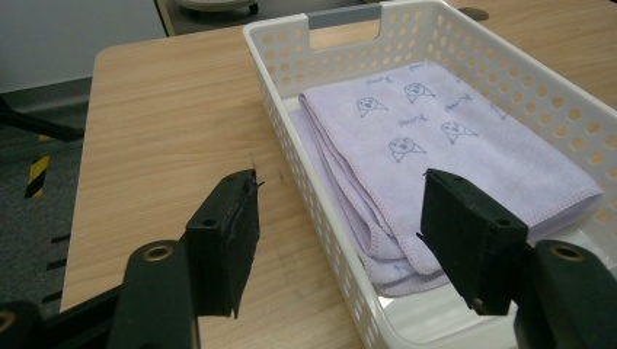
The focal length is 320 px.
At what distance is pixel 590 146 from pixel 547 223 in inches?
2.48

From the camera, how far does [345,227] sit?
22.1cm

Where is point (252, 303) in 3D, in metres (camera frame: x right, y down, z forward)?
(-0.038, 0.086, 0.210)

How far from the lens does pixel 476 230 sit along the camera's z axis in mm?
74

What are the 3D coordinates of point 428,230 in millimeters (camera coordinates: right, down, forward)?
(37, 17, 98)

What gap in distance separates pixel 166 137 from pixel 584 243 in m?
0.367

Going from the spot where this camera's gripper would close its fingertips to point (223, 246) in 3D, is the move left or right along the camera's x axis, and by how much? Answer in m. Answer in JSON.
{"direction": "left", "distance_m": 0.028}

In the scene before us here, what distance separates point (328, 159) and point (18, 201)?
1235 millimetres

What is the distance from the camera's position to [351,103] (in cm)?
29.4

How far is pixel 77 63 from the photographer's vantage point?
3.872ft

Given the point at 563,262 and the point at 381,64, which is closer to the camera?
the point at 563,262

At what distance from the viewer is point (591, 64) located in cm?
39.8

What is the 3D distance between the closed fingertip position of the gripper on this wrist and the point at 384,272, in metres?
0.115

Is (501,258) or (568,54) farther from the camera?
(568,54)

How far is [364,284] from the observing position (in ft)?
0.452

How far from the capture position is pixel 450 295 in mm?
209

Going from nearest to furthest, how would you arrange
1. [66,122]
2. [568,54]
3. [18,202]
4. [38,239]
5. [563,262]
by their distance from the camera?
[563,262]
[568,54]
[38,239]
[18,202]
[66,122]

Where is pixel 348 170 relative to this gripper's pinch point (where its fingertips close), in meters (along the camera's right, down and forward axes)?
(0.021, -0.010, 0.132)

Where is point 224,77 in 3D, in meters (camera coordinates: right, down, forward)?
(-0.101, -0.117, 0.381)

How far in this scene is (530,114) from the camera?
25.9 cm

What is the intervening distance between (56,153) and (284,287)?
1.319 meters

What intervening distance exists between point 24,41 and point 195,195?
1.265m

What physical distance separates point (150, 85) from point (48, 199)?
953 mm

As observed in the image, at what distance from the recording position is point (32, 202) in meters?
1.019

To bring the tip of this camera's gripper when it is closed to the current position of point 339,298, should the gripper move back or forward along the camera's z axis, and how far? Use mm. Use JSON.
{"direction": "forward", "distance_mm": 99}

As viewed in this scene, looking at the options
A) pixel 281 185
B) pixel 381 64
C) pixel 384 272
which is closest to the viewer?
pixel 384 272

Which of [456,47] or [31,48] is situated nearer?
[456,47]
